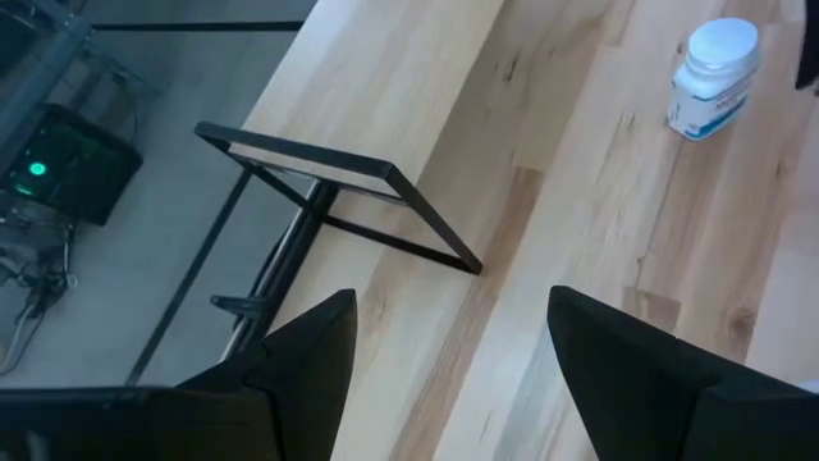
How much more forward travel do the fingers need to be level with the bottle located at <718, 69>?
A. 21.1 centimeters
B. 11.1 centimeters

A.

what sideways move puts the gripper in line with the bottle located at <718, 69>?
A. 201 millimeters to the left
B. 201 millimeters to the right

B.

